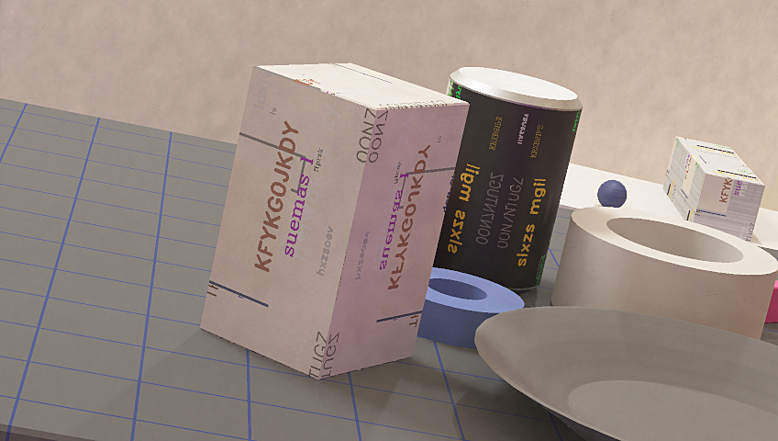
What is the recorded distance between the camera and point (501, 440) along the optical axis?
92.1cm

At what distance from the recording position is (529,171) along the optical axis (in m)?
1.135

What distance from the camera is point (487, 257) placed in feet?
3.754

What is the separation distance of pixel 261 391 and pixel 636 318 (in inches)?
9.57

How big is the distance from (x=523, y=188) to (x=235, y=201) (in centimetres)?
22.4

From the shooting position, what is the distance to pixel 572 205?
2.481 metres

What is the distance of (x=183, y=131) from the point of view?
17.137 ft

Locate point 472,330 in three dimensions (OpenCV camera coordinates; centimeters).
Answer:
(4.1, 5.4, 104.3)

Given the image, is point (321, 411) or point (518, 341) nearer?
point (321, 411)

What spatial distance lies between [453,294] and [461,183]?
7.7cm

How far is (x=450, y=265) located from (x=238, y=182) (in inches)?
8.56

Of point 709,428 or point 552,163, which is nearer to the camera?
point 709,428

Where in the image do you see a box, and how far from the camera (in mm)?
[332,217], 934 mm

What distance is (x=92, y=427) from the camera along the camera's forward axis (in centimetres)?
83.0

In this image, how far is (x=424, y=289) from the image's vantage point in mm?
998

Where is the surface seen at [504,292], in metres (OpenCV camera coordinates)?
(0.059, 0.037, 1.086)

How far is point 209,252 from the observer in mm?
1112

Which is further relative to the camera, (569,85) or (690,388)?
(569,85)
